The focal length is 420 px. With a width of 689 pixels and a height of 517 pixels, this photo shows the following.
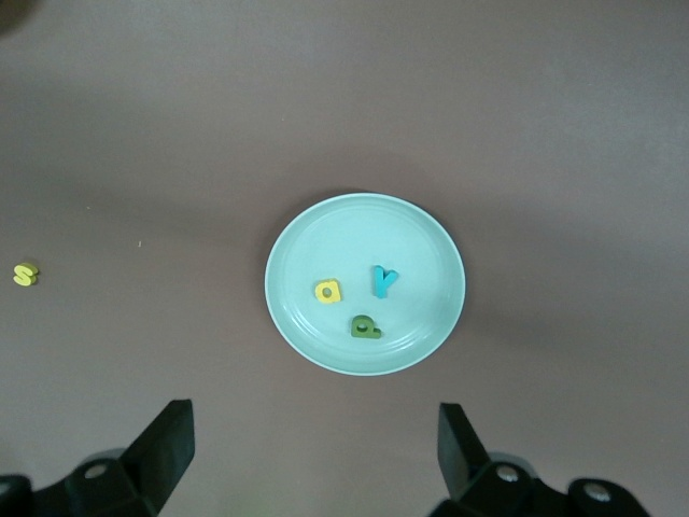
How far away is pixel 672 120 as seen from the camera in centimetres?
36.5

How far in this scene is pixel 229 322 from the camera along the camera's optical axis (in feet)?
1.520

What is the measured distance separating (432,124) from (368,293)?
17.7cm

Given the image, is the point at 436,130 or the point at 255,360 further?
the point at 255,360

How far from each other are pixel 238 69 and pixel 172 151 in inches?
4.00

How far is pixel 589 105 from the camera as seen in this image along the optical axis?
0.365 m

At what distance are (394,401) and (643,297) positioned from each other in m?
0.285

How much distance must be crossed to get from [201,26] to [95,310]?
324 mm

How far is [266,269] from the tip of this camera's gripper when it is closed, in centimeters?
26.0

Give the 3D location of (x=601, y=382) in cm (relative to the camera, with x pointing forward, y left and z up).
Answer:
(46.0, -28.3, -13.7)

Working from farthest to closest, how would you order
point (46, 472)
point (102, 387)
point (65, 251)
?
1. point (46, 472)
2. point (102, 387)
3. point (65, 251)

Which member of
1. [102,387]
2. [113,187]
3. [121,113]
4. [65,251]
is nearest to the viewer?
[121,113]

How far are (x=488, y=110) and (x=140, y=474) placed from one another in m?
0.371

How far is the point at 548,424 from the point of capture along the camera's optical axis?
1.583 ft

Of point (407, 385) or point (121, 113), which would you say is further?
point (407, 385)

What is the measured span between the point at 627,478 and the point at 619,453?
0.041 metres

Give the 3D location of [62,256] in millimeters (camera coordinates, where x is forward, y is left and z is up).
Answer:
(448, 309, 4)

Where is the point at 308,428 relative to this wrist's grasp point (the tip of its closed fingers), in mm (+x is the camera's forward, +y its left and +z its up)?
(343, 37, -145)

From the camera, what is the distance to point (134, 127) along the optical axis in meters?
0.397

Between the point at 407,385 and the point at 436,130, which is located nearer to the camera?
the point at 436,130

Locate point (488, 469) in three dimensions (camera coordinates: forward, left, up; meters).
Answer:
(0.107, -0.037, -0.054)

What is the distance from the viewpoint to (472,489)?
0.100 metres

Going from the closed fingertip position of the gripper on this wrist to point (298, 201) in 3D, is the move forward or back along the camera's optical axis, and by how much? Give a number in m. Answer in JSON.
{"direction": "forward", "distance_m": 0.248}

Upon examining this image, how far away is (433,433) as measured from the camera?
49.7cm

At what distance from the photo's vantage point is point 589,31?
0.346 metres

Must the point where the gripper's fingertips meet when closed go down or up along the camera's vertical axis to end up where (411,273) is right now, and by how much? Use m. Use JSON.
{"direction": "up", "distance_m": 0.047}

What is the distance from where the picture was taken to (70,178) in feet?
1.369
